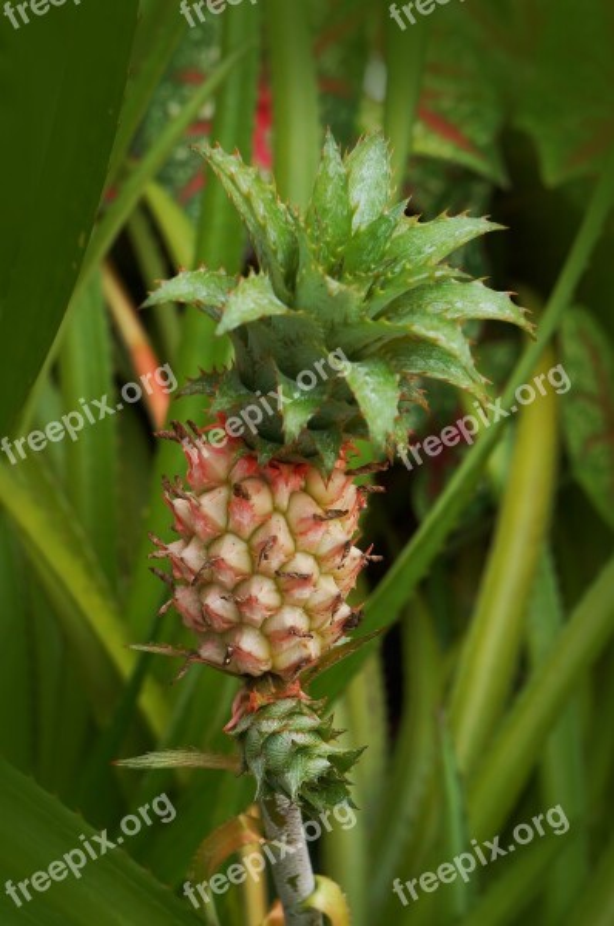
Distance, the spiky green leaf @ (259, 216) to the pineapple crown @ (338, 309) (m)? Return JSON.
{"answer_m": 0.037}
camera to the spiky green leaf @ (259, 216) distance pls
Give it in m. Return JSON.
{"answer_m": 0.505}
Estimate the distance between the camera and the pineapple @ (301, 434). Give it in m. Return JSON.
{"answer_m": 0.513}
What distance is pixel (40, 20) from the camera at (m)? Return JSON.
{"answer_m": 0.526}
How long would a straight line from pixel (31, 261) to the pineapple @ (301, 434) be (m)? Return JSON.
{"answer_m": 0.112}
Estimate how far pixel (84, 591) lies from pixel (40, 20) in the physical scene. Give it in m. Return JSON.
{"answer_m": 0.276}
